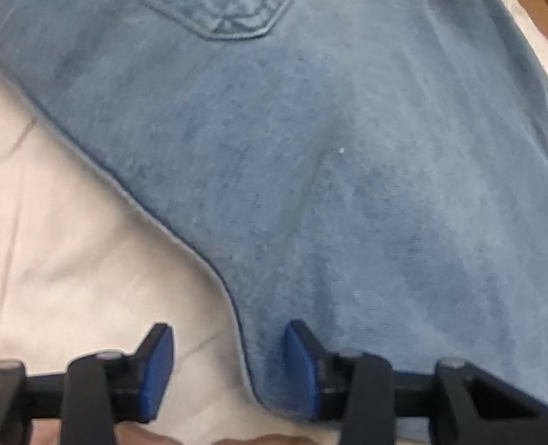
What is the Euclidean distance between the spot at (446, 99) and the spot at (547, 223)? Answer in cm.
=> 11.1 centimeters.
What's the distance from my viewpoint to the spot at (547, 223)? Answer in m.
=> 0.269 meters.
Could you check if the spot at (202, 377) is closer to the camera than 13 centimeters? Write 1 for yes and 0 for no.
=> 0
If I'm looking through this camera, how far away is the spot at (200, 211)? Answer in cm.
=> 16.6 centimeters.
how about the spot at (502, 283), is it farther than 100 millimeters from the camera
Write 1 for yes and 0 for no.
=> 1
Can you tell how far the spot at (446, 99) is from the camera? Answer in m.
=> 0.243 meters.
